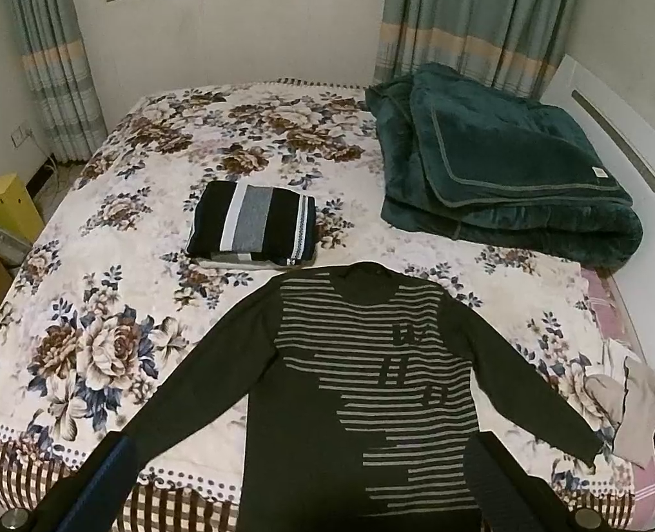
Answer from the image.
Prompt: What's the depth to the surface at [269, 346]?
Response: 79.4 cm.

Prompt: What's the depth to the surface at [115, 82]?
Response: 179.2 cm.

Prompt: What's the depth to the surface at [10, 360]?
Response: 72.5 cm.

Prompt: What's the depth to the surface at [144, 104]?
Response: 153.8 cm.

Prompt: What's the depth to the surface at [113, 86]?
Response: 181.1 cm.

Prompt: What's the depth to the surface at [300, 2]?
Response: 153.9 cm.

